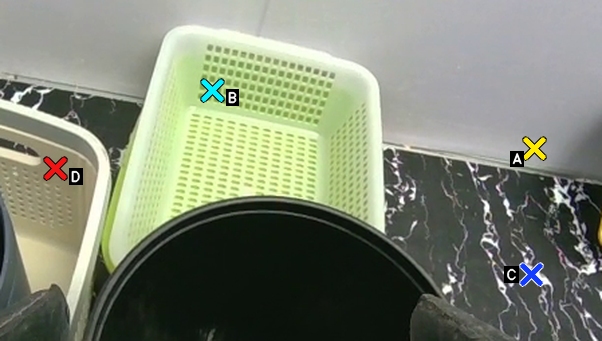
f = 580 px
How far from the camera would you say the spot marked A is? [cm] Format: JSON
{"value_cm": 87.3}
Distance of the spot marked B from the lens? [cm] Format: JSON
{"value_cm": 75.1}
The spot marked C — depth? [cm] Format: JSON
{"value_cm": 76.4}
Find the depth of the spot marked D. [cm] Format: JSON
{"value_cm": 50.3}
